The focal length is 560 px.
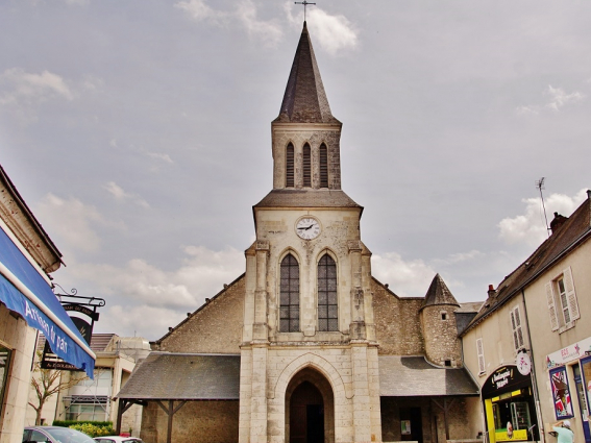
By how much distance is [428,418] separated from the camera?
943 inches

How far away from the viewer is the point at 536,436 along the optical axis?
1664 centimetres

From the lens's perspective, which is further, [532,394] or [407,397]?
[407,397]

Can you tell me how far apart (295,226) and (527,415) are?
11270 millimetres

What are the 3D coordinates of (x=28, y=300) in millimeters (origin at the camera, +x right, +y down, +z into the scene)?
(-3065, 909, 6598)

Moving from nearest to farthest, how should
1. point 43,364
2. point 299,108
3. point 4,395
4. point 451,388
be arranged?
point 4,395
point 43,364
point 451,388
point 299,108

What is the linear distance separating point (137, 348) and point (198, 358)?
22620mm

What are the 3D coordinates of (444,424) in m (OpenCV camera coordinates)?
(6.26, 8.52, 23.57)

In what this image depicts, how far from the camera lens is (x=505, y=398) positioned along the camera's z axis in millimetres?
19322

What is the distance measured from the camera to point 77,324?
1099cm

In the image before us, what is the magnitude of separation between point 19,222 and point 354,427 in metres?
15.0

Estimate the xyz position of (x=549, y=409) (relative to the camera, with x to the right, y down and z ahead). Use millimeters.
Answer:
(7139, 5261, 15659)

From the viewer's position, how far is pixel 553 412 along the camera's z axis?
606 inches

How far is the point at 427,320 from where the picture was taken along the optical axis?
84.9 feet

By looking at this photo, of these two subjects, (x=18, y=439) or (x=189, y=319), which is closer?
(x=18, y=439)

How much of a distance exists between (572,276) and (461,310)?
13.1m

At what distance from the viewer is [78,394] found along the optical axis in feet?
112

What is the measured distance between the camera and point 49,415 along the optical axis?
32.5 metres

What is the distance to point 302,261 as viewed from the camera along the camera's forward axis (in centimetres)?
2318

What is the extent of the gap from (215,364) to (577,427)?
49.6ft

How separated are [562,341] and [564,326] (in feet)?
1.38

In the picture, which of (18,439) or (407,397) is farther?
(407,397)

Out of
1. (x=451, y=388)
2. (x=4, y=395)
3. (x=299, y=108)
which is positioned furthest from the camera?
(x=299, y=108)
